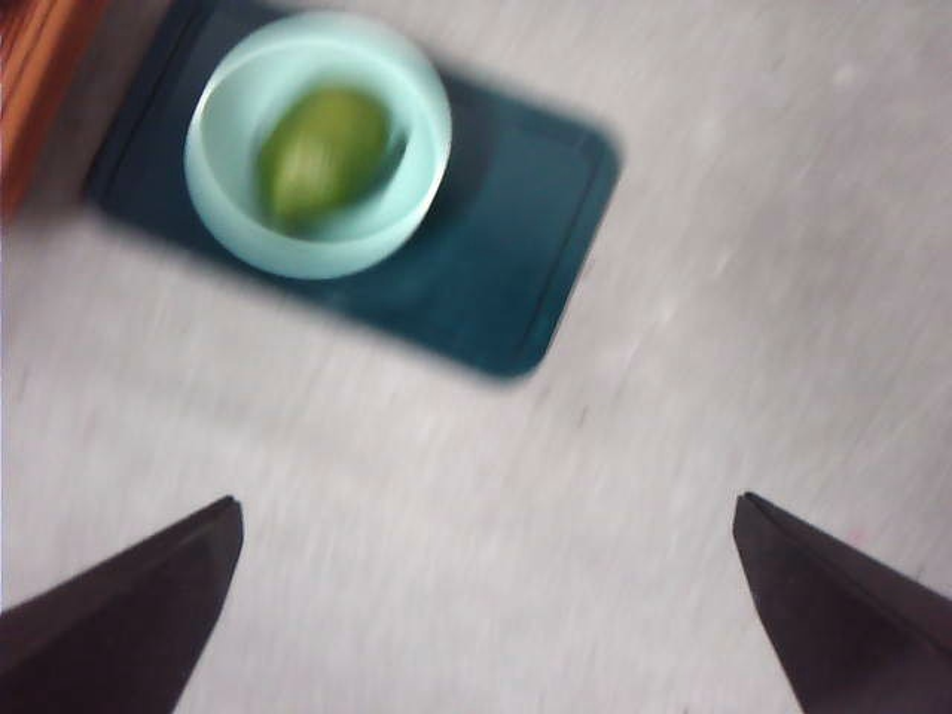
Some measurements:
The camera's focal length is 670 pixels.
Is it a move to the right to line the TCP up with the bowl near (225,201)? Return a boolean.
false

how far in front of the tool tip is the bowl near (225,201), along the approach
22.9 cm

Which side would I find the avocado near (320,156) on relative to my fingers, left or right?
left

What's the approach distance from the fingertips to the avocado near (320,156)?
23.9 cm

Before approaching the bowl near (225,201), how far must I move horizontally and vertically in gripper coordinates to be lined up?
12.8 cm left; 2.3 cm up

